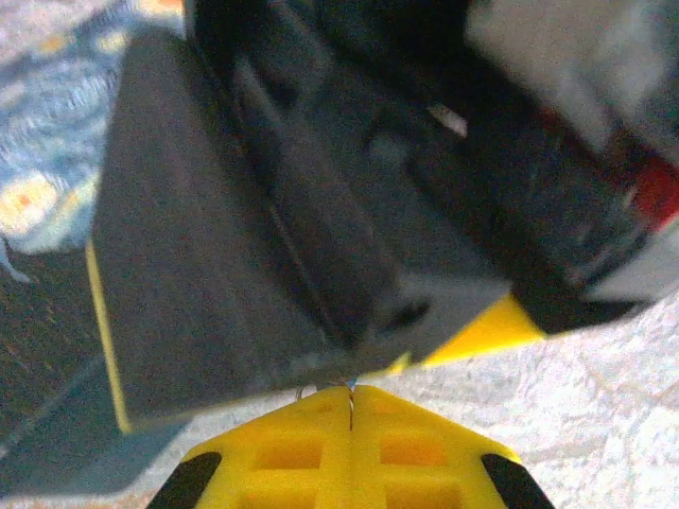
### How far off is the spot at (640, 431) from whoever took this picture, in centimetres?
15.0 centimetres

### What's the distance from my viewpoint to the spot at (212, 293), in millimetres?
42 millimetres

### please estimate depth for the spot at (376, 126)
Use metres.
0.045 metres

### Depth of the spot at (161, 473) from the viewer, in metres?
0.152 metres

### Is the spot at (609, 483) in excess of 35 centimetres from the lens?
No

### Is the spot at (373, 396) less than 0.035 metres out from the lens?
No

